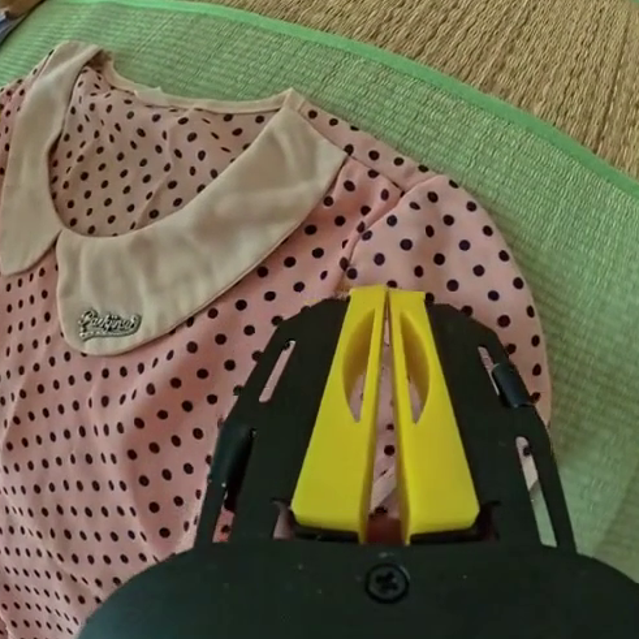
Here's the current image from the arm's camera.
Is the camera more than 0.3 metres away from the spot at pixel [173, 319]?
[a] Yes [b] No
b
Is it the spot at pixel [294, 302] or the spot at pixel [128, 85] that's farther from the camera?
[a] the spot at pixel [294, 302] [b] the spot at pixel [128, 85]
b
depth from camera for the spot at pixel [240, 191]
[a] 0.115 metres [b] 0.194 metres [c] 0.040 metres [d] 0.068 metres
b
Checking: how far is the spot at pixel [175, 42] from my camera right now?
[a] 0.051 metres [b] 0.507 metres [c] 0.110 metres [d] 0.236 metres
d
